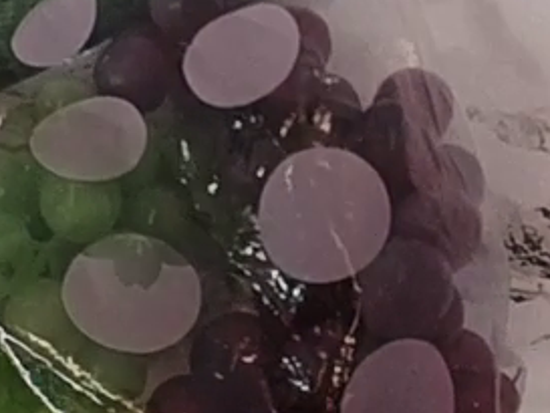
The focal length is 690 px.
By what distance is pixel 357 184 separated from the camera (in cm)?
14.3

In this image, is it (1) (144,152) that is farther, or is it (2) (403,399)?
(1) (144,152)

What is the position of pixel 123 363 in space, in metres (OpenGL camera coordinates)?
(-0.031, -0.033, -0.139)

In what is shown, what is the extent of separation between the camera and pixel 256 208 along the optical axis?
0.470 ft

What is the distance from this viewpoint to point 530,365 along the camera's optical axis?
192 mm

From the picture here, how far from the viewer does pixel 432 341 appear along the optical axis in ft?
0.436

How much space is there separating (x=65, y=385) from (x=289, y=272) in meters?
0.052

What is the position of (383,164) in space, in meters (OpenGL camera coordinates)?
(0.023, 0.009, -0.147)

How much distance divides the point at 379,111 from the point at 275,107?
2.4 cm

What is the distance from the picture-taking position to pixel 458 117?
205 mm

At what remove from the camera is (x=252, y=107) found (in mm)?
150

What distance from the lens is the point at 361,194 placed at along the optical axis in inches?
5.59

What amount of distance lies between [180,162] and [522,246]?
10.7 cm

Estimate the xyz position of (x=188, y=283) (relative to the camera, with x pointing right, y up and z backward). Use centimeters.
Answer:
(-1.8, -1.6, -14.3)

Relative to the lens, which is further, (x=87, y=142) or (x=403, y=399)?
(x=87, y=142)

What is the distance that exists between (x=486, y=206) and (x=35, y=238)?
12.8 cm

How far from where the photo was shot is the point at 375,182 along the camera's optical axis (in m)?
0.144

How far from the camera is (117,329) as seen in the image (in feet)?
0.460

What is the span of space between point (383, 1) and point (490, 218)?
0.077m

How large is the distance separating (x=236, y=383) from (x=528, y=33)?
0.143 meters
